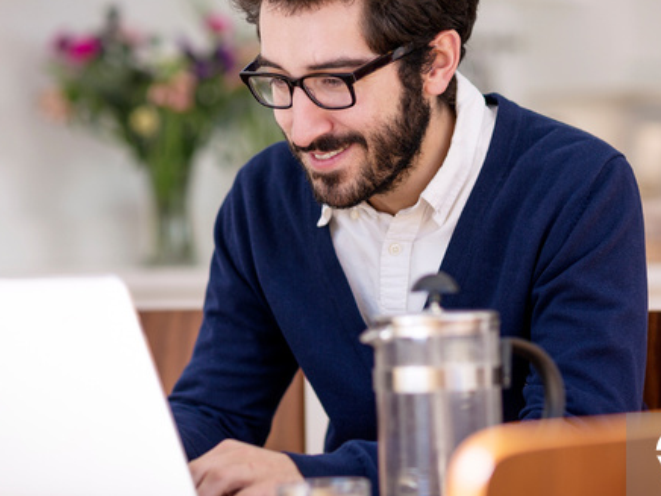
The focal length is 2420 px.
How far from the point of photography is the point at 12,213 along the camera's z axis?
5.41 m

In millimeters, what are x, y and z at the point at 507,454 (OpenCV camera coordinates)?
(89, 104, 1216)

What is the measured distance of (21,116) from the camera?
5.41m

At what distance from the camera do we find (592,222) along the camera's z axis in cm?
223

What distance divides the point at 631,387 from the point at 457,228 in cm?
33

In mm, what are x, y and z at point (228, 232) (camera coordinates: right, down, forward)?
(-113, -17, 2660)

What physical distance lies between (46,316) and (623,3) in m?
7.15

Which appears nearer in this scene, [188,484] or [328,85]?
[188,484]

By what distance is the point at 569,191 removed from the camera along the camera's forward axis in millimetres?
2279

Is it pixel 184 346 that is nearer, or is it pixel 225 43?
pixel 184 346

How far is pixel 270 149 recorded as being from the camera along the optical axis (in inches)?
107

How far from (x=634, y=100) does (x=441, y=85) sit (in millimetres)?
7132

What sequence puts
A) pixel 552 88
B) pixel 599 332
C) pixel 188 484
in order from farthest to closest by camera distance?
pixel 552 88 → pixel 599 332 → pixel 188 484

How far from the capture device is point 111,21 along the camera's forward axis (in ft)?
17.8

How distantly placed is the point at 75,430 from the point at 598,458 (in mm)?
442

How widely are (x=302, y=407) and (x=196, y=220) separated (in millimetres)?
3382

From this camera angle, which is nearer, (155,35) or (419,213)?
(419,213)

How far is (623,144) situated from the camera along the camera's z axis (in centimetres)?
990

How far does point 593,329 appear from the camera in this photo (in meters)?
2.08

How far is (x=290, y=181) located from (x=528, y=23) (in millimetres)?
5839

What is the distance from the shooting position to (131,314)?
1.51 meters

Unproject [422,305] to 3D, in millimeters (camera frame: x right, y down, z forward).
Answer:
(90, 57, 2381)

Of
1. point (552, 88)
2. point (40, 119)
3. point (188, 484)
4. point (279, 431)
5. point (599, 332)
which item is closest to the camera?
point (188, 484)
